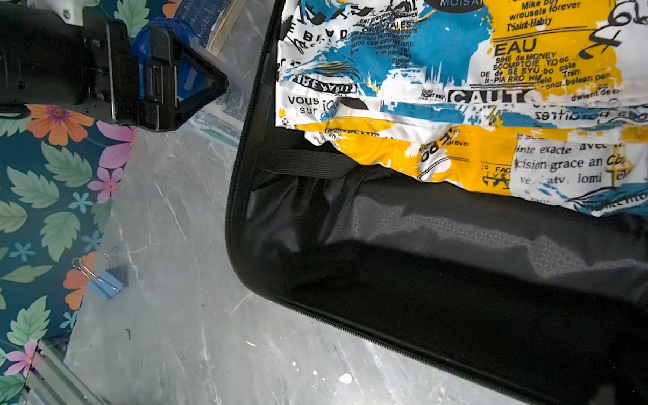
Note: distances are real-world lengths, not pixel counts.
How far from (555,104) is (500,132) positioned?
0.129 ft

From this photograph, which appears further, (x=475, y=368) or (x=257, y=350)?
(x=257, y=350)

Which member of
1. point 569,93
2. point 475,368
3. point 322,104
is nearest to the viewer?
point 475,368

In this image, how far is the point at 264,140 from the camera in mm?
319

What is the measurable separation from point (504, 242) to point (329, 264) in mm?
147

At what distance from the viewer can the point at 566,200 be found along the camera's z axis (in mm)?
220

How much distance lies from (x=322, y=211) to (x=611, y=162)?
0.737ft

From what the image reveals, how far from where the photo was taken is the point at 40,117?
2.070 feet

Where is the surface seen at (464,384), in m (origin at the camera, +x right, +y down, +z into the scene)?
(0.116, 0.140, 0.272)

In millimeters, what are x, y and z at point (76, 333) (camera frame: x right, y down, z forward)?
(-384, 197, 618)

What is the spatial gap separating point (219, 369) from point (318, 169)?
0.260 m

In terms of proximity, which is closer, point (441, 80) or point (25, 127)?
point (441, 80)

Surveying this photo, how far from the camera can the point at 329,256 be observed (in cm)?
32.7

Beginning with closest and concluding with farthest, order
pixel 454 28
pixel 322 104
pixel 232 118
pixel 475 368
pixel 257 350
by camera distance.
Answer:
pixel 475 368
pixel 454 28
pixel 322 104
pixel 257 350
pixel 232 118

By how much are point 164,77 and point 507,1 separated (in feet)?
0.776

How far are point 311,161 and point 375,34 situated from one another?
0.357 ft

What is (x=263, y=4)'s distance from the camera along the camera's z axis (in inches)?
20.44

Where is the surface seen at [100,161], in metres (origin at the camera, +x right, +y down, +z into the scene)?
(-0.379, -0.063, 0.697)

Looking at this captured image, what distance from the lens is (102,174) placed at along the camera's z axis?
0.704 metres

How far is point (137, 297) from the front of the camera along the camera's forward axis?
54.6 cm

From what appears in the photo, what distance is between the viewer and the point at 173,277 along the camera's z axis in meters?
0.510

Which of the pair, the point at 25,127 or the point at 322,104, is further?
the point at 25,127

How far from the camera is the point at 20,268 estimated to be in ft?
2.113
